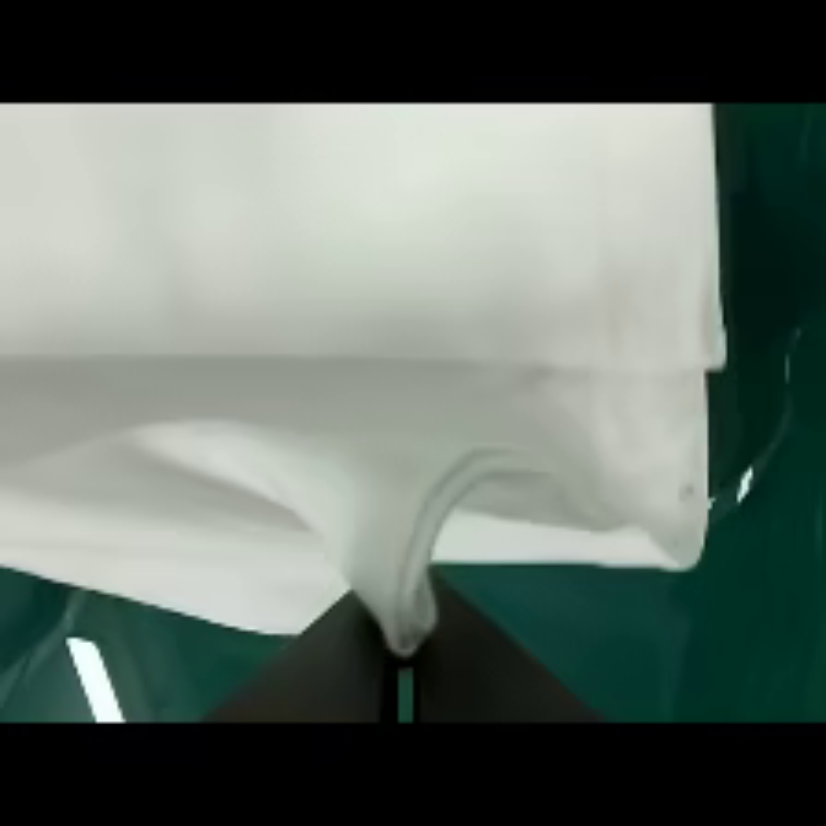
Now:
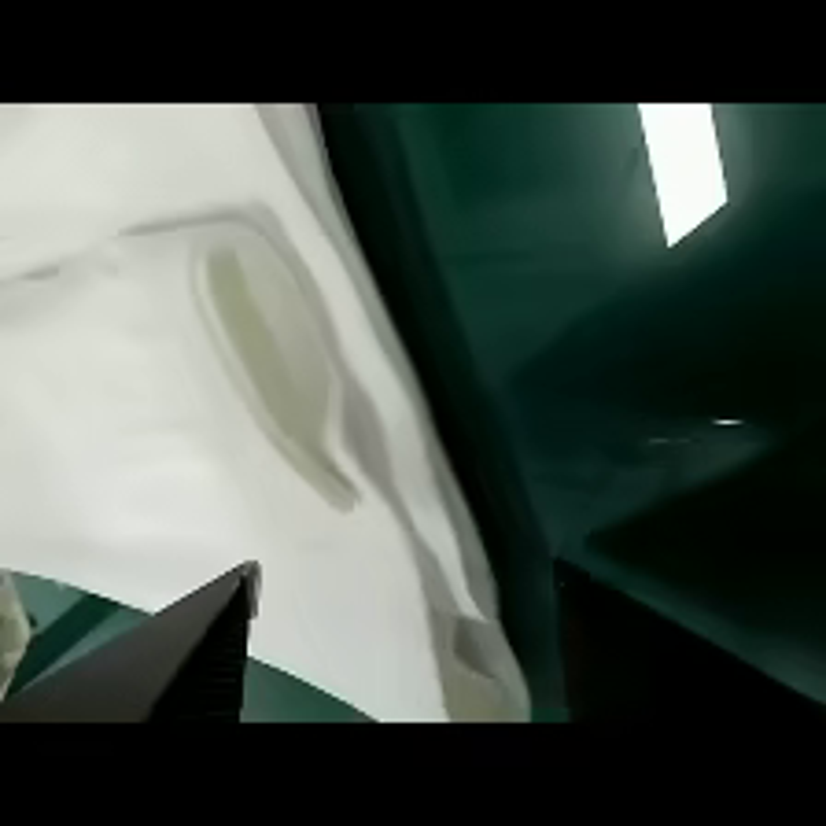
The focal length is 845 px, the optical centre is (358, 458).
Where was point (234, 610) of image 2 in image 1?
on the gripper
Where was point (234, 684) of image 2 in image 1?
on the gripper
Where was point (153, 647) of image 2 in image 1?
on the gripper
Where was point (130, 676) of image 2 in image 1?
on the gripper
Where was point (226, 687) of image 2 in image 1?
on the gripper
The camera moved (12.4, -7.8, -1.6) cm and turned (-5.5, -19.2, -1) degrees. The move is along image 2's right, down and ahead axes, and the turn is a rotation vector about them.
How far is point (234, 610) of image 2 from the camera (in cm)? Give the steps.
Match in image 1: it moves with the camera, so can't triangulate
Estimated depth ≈ 14.7 cm
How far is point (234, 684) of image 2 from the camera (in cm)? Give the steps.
Match in image 1: it moves with the camera, so can't triangulate
Estimated depth ≈ 15.3 cm
